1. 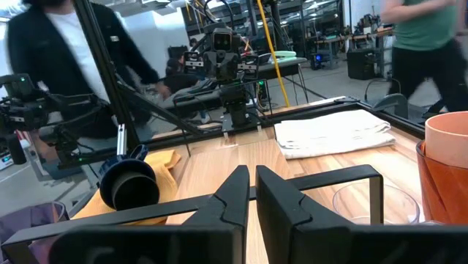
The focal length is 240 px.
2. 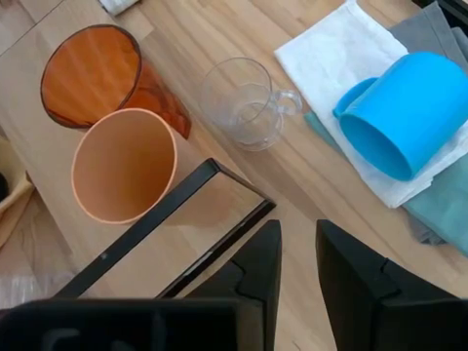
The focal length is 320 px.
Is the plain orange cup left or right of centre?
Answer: left
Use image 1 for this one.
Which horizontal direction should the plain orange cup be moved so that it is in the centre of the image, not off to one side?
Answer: left
